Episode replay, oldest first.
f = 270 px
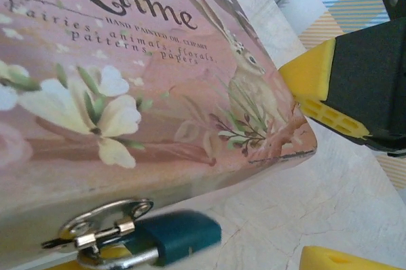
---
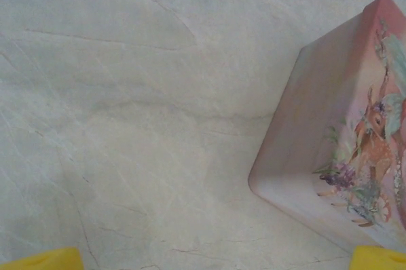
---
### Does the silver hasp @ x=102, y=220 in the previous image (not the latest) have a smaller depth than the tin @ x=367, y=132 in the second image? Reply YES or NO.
YES.

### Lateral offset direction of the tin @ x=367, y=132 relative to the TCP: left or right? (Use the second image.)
Right.

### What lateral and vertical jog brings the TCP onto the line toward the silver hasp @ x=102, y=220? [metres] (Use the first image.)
Left 0.026 metres, up 0.034 metres.

